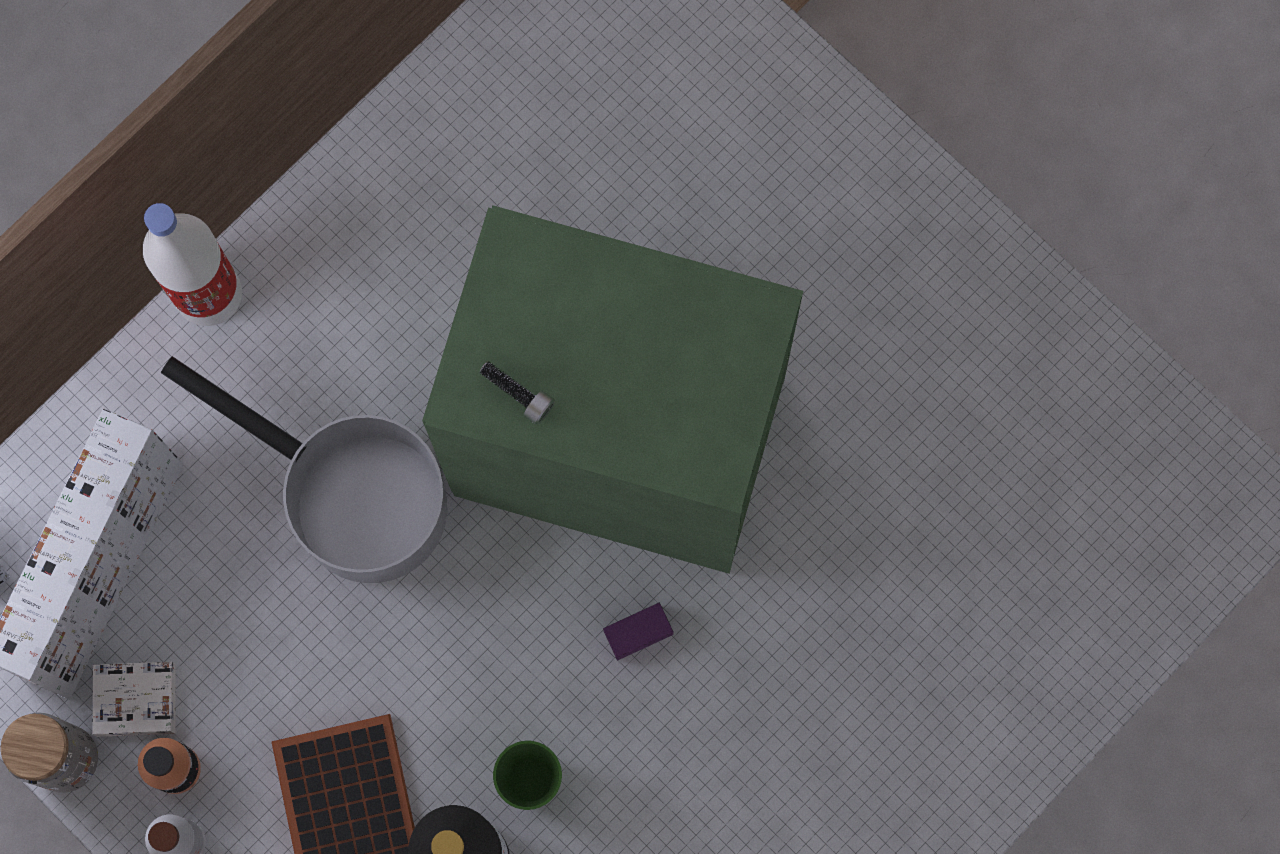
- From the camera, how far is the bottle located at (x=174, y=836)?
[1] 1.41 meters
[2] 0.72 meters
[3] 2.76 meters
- [3] 2.76 meters
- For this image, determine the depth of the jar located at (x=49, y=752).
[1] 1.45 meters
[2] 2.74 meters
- [2] 2.74 meters
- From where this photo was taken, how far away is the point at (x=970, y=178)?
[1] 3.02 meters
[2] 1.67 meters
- [1] 3.02 meters
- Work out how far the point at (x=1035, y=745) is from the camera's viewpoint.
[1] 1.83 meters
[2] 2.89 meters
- [2] 2.89 meters
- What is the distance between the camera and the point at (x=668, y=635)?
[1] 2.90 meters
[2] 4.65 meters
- [1] 2.90 meters
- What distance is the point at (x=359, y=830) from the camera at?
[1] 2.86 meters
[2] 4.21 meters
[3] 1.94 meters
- [1] 2.86 meters
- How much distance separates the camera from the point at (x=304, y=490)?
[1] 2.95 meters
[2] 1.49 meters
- [1] 2.95 meters
